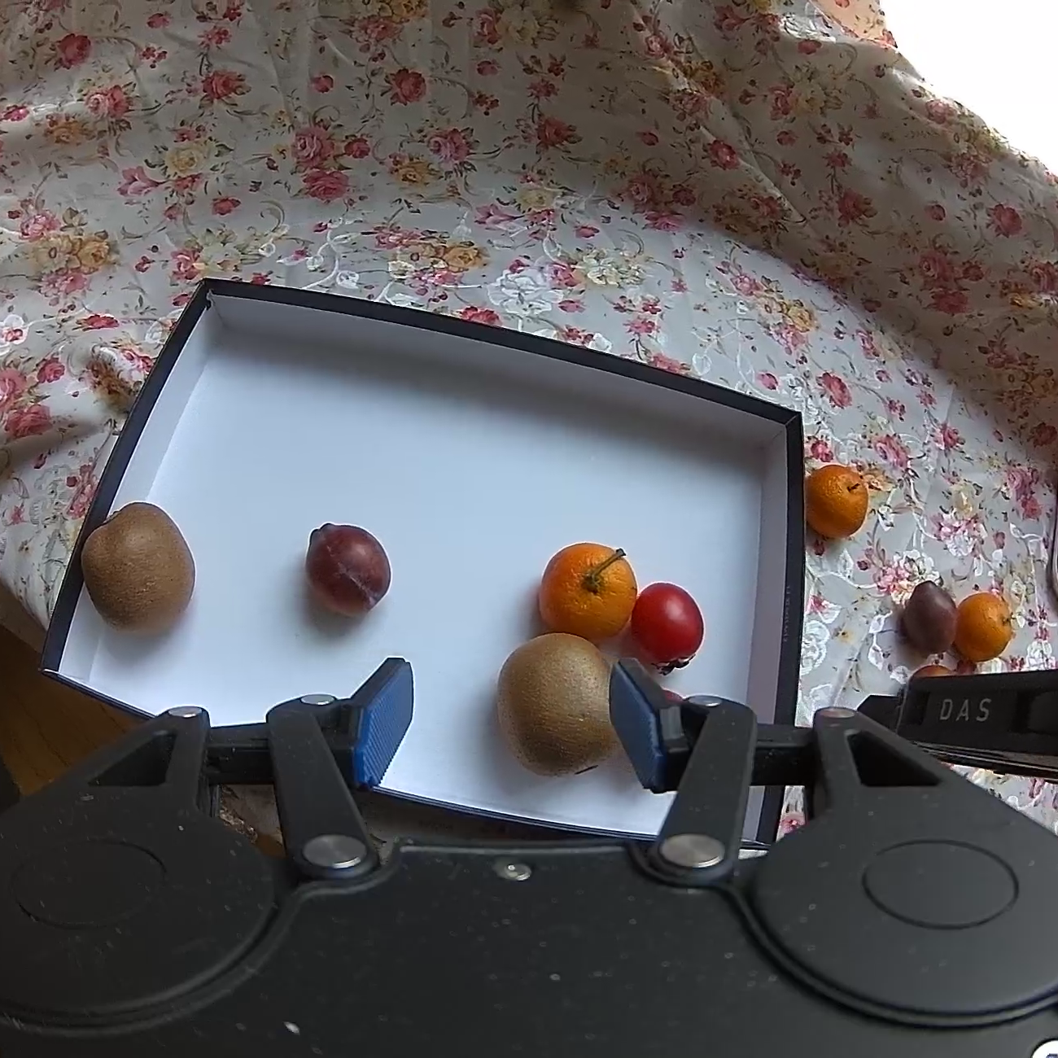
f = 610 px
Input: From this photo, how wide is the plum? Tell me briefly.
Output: roughly 3.7 cm
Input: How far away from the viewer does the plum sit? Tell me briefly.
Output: About 24.4 cm.
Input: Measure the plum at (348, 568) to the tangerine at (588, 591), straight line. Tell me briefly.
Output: Around 10.0 cm.
